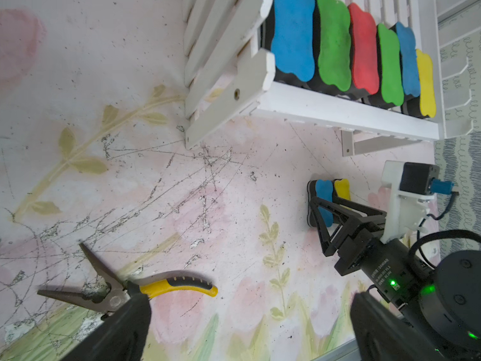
> my fingertips and the blue-topped eraser @ x=291, y=41, less than 30 centimetres apart? True or false?
true
